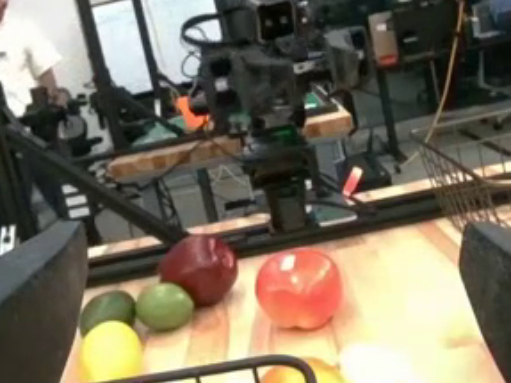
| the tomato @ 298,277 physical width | 7.7 cm |
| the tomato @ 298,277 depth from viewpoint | 52.8 cm |
